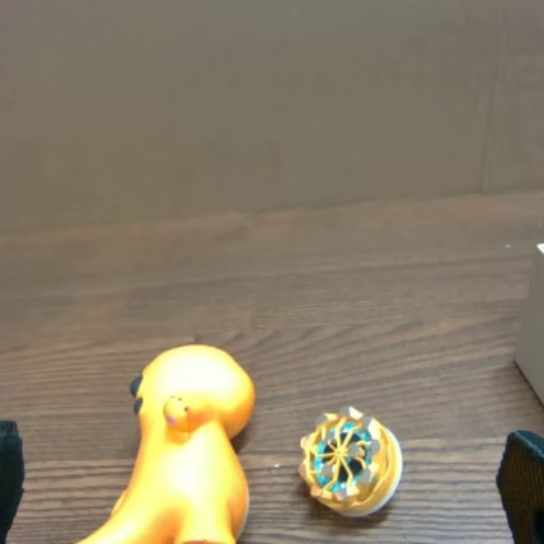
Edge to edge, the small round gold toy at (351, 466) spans 4.9 centimetres.
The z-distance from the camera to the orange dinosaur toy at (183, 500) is 20.3 centimetres.
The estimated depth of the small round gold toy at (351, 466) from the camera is 24.6 centimetres.
